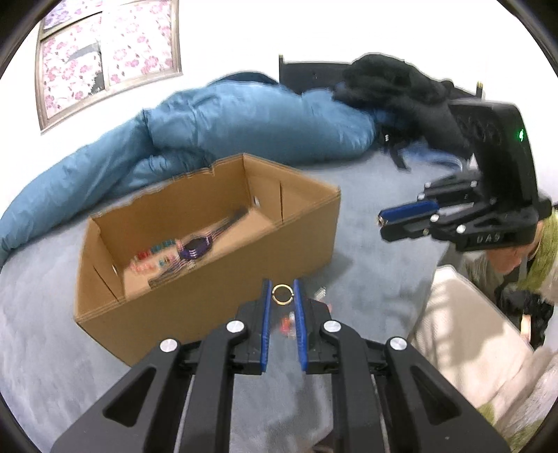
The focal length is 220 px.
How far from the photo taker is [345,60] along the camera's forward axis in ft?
3.079

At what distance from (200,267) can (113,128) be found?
65.8 cm

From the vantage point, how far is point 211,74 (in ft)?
4.316

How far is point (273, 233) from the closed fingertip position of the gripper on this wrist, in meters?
0.064

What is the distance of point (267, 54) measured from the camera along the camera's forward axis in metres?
1.285

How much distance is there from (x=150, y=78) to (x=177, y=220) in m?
1.685

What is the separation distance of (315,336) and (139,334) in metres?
0.154

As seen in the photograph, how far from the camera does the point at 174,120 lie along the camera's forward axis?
460 millimetres

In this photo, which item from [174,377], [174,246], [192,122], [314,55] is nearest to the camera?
[174,377]

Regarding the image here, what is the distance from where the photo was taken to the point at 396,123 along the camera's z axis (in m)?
0.639

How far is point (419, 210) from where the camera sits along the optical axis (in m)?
0.129

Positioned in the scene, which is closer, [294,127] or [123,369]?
[123,369]

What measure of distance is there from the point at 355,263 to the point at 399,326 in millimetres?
110

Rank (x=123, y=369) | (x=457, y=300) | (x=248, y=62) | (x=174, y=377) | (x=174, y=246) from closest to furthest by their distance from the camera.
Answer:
(x=174, y=377)
(x=123, y=369)
(x=457, y=300)
(x=174, y=246)
(x=248, y=62)

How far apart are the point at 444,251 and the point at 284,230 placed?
305 millimetres

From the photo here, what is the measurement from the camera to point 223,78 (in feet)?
2.484

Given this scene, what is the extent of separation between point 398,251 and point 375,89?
640 mm

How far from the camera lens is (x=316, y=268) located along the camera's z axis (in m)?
0.276

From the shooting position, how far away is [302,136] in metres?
0.497

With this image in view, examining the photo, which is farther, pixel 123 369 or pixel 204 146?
pixel 204 146

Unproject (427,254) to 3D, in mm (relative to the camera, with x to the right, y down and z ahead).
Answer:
(242, 36, 289)

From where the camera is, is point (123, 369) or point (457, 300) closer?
point (123, 369)

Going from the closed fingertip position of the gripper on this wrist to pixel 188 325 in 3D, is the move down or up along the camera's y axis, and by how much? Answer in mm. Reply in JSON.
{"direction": "down", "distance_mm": 51}

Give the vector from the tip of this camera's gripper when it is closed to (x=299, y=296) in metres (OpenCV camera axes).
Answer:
(0.010, -0.004, -0.030)

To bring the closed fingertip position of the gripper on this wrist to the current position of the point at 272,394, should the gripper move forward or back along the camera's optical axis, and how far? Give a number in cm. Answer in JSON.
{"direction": "forward", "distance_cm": 2.6}

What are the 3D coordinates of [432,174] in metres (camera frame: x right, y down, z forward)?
(0.494, -0.190, 0.547)

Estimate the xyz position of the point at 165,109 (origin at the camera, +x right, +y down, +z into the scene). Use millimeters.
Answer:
(-350, -378, 508)
